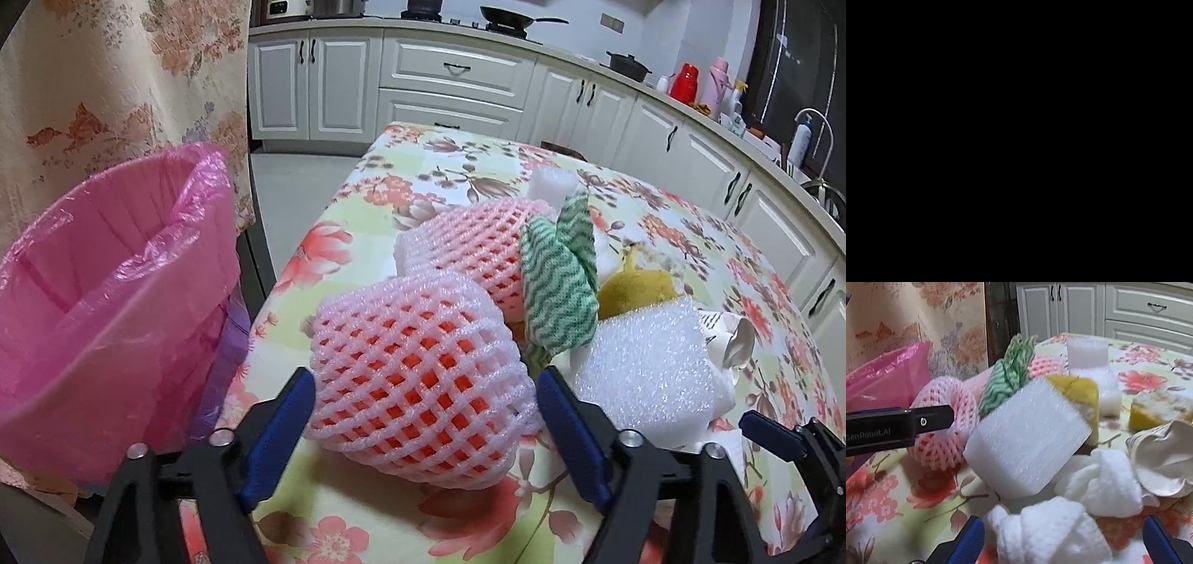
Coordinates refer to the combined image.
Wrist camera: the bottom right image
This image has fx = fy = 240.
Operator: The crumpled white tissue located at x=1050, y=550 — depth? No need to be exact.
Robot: around 91mm
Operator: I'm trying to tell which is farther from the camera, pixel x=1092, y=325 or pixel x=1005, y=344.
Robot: pixel x=1005, y=344
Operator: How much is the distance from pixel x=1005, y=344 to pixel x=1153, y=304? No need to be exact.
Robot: around 1369mm
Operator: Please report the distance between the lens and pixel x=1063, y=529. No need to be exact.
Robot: around 97mm
